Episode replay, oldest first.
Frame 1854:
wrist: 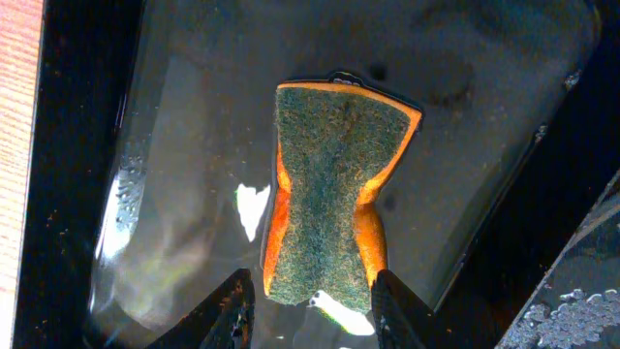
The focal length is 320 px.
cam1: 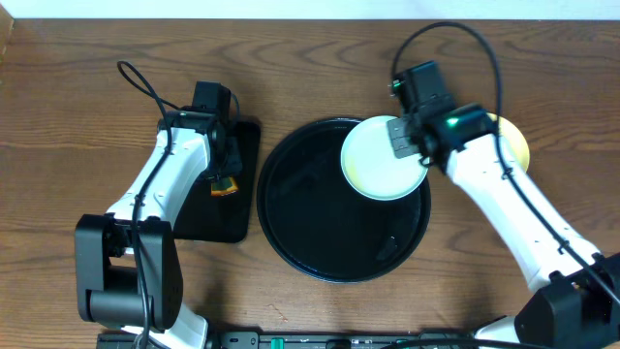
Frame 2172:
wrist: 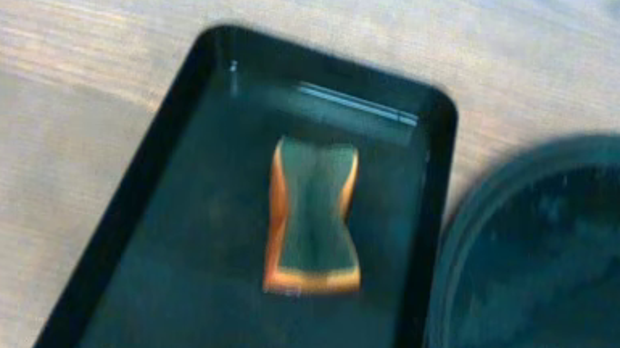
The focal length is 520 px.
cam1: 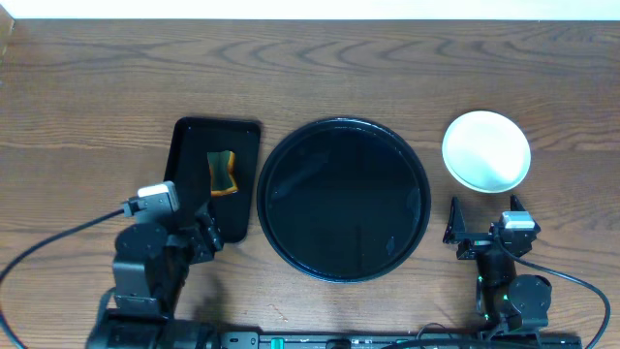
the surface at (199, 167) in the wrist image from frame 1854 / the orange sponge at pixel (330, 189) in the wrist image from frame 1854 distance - 7.0 cm
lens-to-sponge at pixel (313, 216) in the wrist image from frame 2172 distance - 31.5 cm
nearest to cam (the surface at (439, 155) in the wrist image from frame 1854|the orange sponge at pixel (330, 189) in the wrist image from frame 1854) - The orange sponge at pixel (330, 189) in the wrist image from frame 1854
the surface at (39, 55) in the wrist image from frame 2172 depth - 39.1 cm
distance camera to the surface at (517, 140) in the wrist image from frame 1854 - 13.1 cm
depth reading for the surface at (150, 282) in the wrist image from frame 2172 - 31.2 cm
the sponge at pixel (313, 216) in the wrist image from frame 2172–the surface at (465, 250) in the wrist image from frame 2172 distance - 10.8 cm
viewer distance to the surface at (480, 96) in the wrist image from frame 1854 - 12.9 cm
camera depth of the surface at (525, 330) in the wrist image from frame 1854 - 15.6 cm
